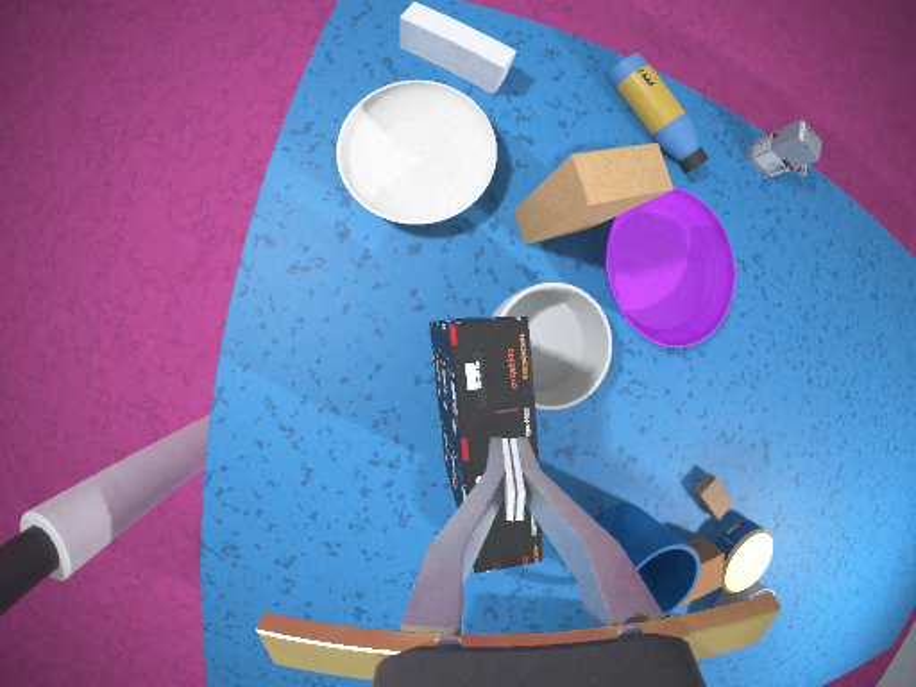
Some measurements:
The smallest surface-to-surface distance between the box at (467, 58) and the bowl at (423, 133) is 3.2 cm.
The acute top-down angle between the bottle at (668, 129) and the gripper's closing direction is 53 degrees.
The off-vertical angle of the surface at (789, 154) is 0 degrees.
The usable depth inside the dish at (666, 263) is 2.8 cm.
